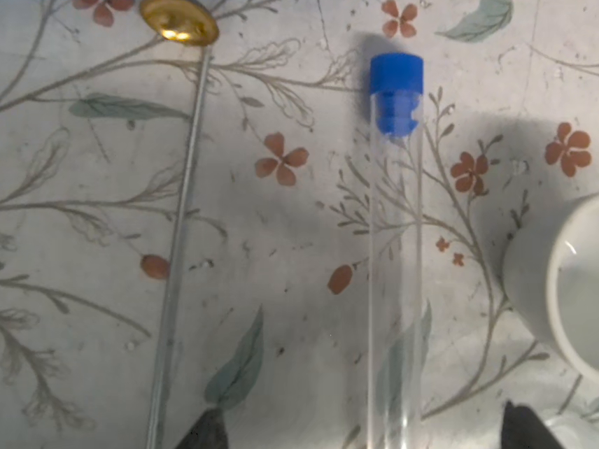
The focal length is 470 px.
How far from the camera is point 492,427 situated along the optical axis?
5.59 inches

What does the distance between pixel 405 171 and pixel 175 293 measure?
72 millimetres

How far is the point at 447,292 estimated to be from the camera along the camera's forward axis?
0.14m

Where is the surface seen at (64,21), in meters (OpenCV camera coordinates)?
(-0.061, -0.051, 0.130)

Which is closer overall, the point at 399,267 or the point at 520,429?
the point at 520,429

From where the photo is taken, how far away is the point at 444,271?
0.458 ft

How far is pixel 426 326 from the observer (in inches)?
5.50

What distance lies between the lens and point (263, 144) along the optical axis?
0.442 feet

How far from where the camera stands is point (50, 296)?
0.433 ft

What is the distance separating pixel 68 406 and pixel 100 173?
0.181 feet

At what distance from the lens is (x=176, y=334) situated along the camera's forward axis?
0.14m

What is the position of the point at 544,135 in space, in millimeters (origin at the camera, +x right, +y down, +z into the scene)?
(80, -27, 142)

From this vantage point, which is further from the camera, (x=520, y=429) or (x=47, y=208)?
(x=47, y=208)

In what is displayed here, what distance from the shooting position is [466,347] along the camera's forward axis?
0.462 ft

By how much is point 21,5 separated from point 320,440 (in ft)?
0.44

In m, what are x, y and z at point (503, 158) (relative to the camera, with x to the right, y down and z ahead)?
(0.065, -0.019, 0.141)

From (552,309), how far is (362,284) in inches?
2.04

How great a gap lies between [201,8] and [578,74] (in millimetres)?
120

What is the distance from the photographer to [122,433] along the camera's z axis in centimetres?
13.4

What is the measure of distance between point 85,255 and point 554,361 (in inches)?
5.46

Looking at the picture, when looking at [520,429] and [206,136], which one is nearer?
[520,429]
